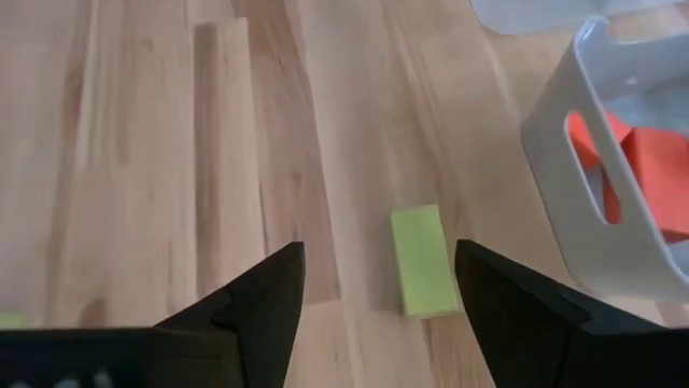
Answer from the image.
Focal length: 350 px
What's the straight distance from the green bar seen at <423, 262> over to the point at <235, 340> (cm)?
approx. 16.7 centimeters

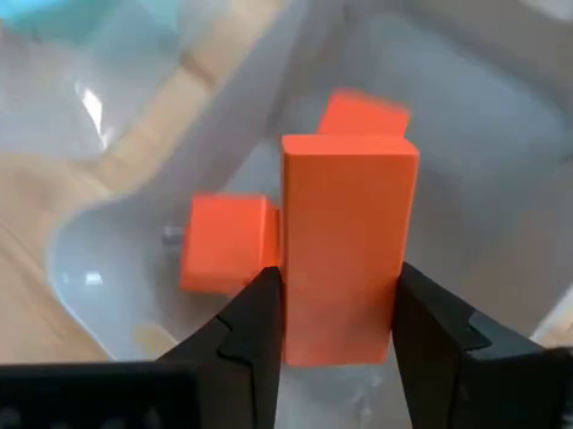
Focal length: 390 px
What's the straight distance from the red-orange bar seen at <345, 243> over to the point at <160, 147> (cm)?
approx. 17.4 centimeters

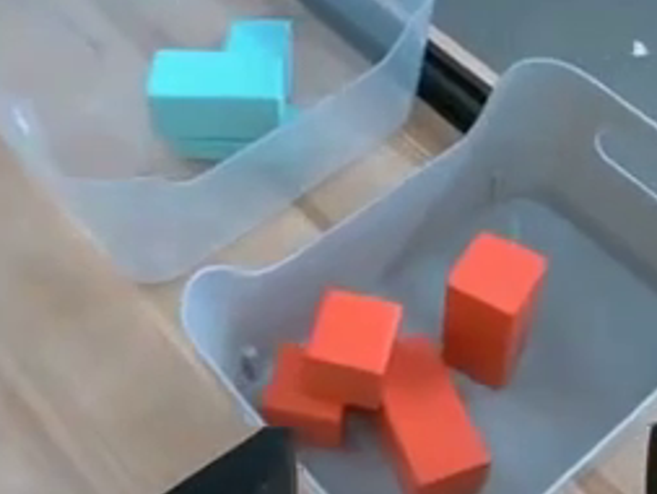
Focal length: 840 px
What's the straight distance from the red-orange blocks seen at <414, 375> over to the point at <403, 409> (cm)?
approx. 1.6 centimeters

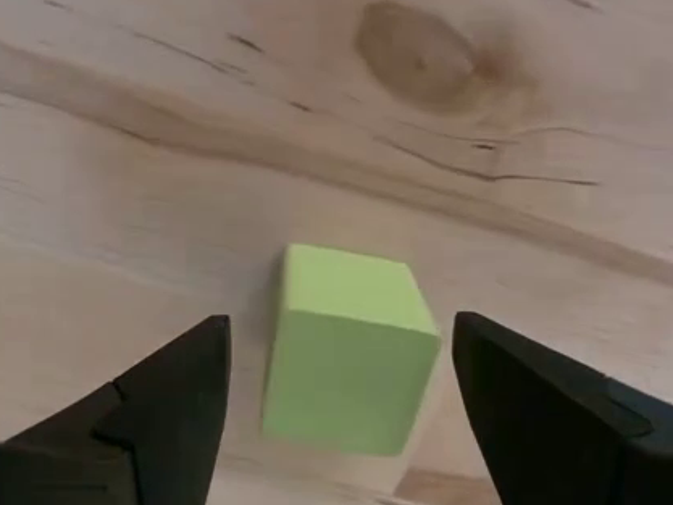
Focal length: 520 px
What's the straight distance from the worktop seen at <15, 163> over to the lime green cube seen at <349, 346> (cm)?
approx. 8.4 centimeters

